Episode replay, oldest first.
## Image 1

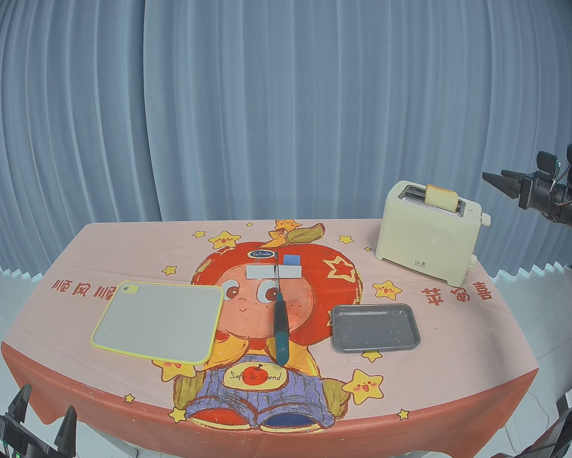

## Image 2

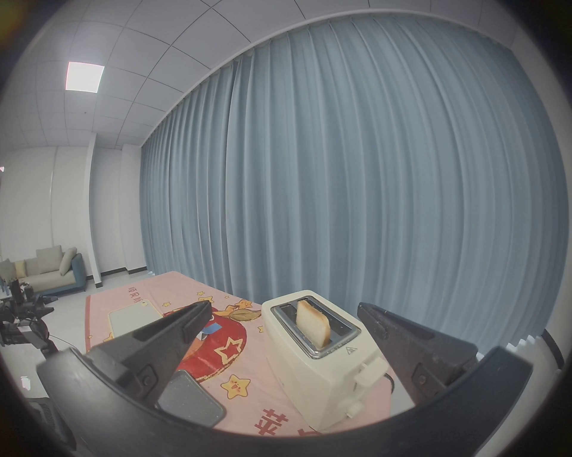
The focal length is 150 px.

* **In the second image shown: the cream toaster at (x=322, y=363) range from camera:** 6.0 inches
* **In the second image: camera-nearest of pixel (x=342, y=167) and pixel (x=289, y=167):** Pixel (x=342, y=167)
